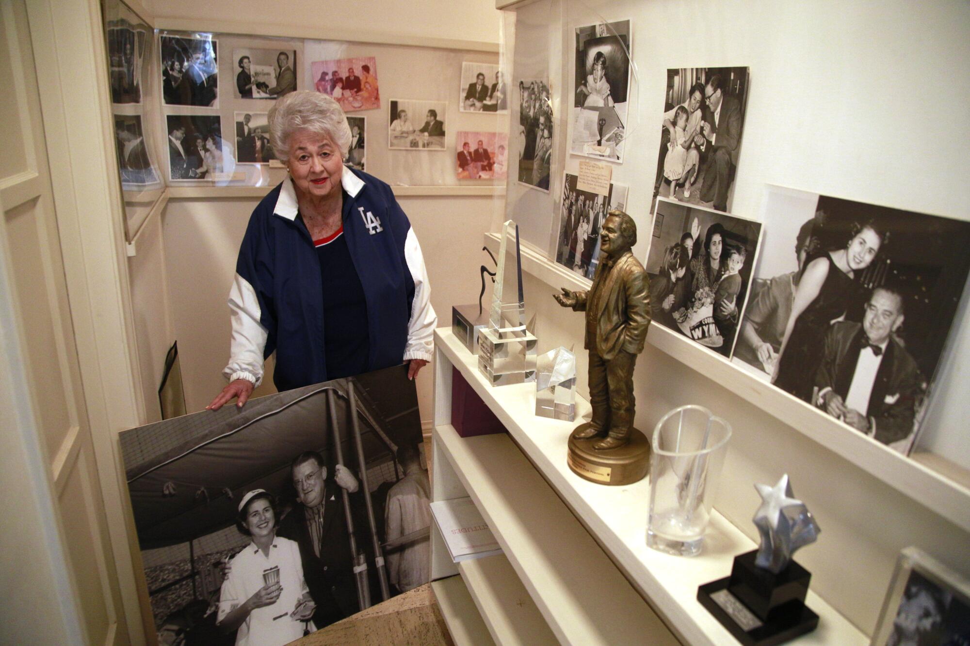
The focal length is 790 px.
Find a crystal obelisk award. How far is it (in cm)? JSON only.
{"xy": [507, 321], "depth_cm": 140.9}
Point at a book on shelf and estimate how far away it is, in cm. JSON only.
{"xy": [463, 529], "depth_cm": 166.8}
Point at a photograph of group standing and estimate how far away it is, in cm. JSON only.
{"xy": [280, 511], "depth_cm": 166.4}
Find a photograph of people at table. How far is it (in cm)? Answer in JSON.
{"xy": [700, 272], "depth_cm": 109.1}
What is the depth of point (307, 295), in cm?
168.9
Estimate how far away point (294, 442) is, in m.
1.661
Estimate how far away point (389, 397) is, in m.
1.773
